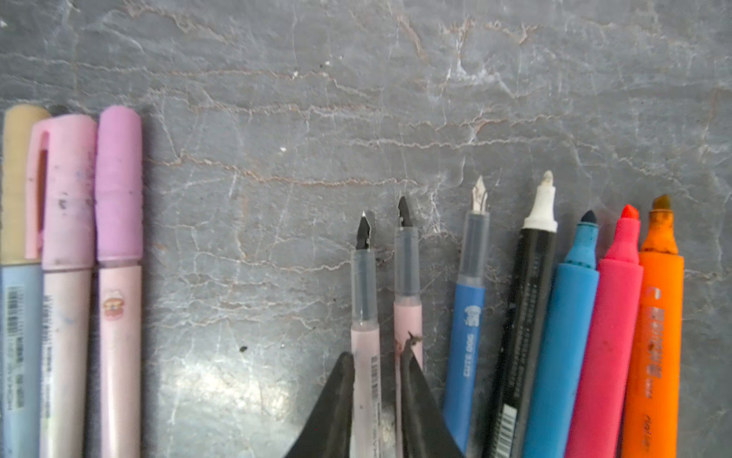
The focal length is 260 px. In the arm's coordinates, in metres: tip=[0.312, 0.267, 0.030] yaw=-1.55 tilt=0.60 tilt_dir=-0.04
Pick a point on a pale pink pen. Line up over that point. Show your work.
Pale pink pen: at (363, 317)
Going straight down, the gripper lands at: (372, 360)
Offset right in the image ≈ -0.004 m
Offset up in the image ≈ 0.015 m
Image right, in the arm's axes = (cos(yaw), sin(yaw)) = (cos(-1.55), sin(-1.55)) = (0.021, -1.000)
Image up, in the arm's axes = (-sin(yaw), cos(yaw)) = (1.000, 0.021)
Move = offset right × image right + offset up × image up = -0.004 × (0.021, -1.000) + 0.015 × (1.000, 0.021) = (0.015, 0.004) m
Target = tip + move = (0.312, 0.267) + (0.015, 0.004) = (0.327, 0.271) m
Length of the move = √(0.015² + 0.004²) = 0.016 m
Lined up before the move (within 0.02 m)? 0.016 < 0.02, so yes
